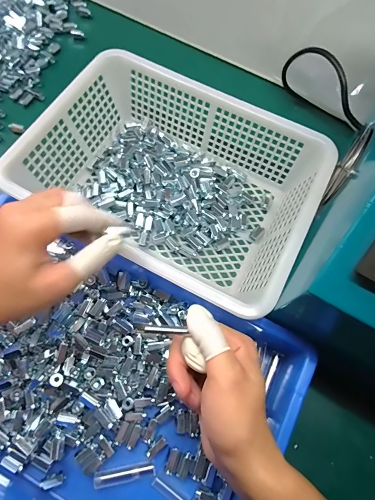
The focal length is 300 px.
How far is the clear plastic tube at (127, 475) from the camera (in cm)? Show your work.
Edges: (93, 481), (154, 467)
True size ≈ 6.0 cm
Apparent size = √((154 − 93)² + (481 − 467)²) = 63 px
Depth = focal length × true size / apparent size = 300 × 6.0 / 63 = 28.6 cm
